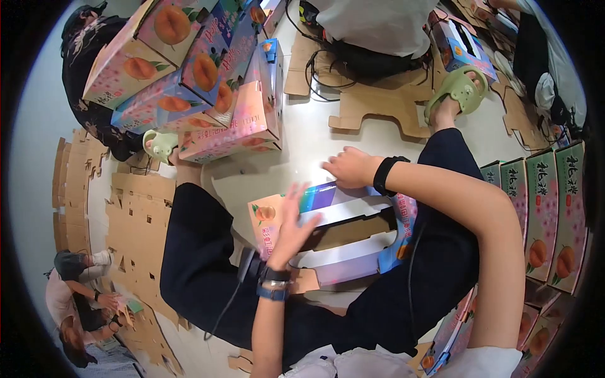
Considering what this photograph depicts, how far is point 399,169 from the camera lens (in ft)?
0.85

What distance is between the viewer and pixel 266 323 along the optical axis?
0.28 meters

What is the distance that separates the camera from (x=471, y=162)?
0.28m

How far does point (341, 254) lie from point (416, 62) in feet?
2.20

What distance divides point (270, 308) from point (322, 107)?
558 mm

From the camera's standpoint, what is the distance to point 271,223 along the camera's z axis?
1.463ft

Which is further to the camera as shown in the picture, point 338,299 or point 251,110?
point 338,299

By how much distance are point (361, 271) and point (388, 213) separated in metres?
0.18

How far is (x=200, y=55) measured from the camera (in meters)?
0.22

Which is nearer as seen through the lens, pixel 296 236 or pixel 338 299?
pixel 296 236

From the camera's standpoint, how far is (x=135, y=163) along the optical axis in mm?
680

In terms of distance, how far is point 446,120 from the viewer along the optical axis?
37.5 cm

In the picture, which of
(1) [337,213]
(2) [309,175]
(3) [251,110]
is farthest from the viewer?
(2) [309,175]

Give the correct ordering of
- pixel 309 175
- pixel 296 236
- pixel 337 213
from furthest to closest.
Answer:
pixel 309 175
pixel 337 213
pixel 296 236

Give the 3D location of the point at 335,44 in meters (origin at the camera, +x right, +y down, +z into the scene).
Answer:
(0.102, -0.446, 0.493)

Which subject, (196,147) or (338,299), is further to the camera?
(338,299)

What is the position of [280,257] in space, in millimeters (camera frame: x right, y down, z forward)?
(-41, 127, 320)

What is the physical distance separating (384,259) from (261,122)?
40.0 cm

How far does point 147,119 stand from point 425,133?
2.280 feet

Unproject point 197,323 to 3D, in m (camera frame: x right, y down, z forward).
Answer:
(-0.209, 0.274, 0.264)

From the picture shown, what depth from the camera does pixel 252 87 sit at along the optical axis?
0.38 meters

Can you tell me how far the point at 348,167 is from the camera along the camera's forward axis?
0.35 m

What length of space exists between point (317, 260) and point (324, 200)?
0.471ft
